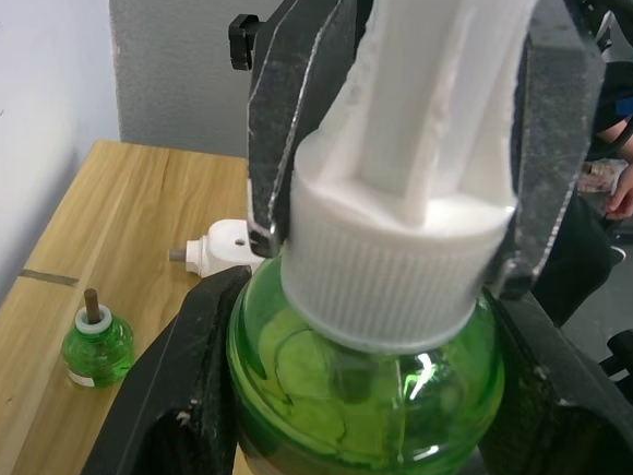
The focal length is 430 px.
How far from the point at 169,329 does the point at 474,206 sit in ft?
0.163

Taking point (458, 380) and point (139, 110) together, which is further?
point (139, 110)

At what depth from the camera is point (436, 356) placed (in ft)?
0.196

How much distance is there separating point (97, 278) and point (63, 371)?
0.276 ft

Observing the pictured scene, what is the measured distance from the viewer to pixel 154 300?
334 millimetres

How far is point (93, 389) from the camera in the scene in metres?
0.274

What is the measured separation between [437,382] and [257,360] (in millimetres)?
26

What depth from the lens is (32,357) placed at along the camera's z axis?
0.286m

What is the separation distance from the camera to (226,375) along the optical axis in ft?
0.223

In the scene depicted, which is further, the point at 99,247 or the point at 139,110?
the point at 139,110

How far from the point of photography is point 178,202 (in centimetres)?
43.0

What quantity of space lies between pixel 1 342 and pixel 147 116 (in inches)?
17.56

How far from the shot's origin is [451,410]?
6.1 cm

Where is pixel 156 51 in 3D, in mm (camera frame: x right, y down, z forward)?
(-224, -259, 593)

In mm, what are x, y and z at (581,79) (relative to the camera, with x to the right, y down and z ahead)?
(38, -23, 62)

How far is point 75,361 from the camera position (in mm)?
257

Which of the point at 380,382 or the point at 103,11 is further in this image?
the point at 103,11

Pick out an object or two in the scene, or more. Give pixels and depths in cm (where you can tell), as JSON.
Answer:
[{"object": "white ribbed cap", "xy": [397, 261], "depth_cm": 5.0}, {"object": "new liquid bottle", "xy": [363, 393]}, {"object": "mosquito repellent heater", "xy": [219, 246]}]
